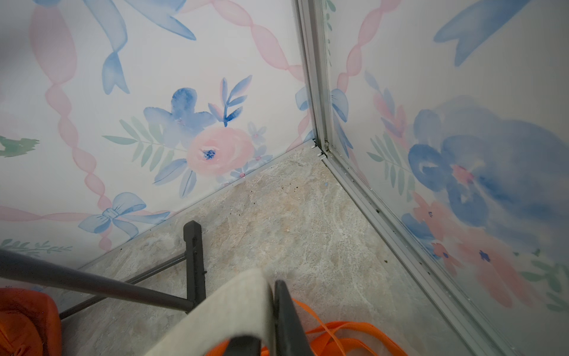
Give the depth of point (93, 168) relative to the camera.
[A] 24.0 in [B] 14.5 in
B

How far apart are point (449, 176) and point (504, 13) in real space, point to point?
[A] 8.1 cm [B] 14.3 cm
B

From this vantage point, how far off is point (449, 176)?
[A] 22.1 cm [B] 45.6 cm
A

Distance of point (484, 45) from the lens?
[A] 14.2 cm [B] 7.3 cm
A

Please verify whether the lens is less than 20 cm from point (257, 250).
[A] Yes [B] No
B

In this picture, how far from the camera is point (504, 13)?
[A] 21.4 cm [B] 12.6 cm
B

